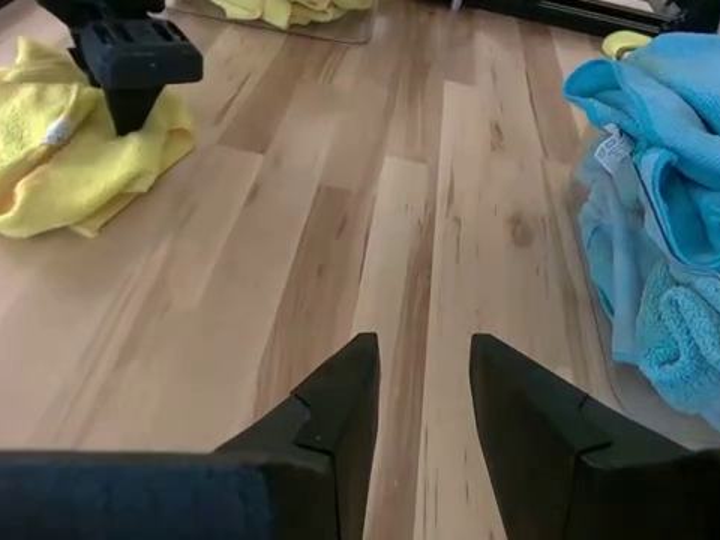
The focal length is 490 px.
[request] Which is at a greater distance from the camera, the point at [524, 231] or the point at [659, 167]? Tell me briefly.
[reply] The farther one is the point at [524, 231].
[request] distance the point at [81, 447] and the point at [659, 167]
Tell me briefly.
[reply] They're about 30.0cm apart.
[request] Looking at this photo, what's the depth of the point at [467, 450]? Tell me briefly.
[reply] Approximately 24.1cm.
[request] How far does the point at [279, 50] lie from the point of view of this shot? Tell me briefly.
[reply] Its depth is about 47.6cm.
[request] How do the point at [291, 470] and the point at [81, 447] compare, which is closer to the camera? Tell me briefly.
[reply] It looks like the point at [291, 470] is nearer.
